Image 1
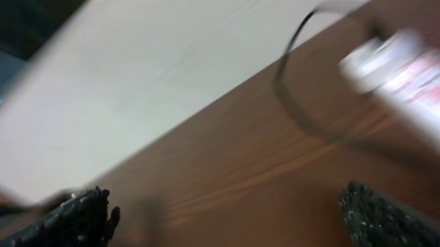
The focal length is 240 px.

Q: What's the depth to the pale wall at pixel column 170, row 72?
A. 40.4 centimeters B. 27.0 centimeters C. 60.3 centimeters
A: C
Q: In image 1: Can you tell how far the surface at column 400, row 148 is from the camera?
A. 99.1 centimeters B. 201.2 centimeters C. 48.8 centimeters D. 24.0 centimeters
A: D
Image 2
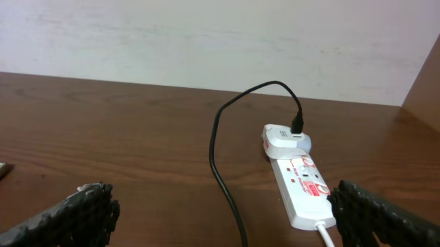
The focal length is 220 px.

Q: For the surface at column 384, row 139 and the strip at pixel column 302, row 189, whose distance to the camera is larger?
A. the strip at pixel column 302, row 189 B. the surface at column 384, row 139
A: B
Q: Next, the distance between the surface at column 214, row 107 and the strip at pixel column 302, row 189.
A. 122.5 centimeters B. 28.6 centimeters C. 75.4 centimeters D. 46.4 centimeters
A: B
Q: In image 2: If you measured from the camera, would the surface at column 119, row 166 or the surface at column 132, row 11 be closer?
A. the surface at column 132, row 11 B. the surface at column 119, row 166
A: B
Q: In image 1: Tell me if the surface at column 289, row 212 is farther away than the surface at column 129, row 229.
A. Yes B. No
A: B
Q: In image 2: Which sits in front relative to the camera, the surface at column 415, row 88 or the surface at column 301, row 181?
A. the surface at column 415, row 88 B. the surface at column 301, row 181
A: B
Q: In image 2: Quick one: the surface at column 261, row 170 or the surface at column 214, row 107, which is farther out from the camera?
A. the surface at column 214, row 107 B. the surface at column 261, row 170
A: A
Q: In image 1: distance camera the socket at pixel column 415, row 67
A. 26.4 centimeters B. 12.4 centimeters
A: A
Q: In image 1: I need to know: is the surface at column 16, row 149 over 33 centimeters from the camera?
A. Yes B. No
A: A
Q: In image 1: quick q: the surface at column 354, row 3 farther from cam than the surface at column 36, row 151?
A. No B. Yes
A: A
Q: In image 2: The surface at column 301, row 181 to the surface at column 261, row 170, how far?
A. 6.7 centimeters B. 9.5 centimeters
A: A
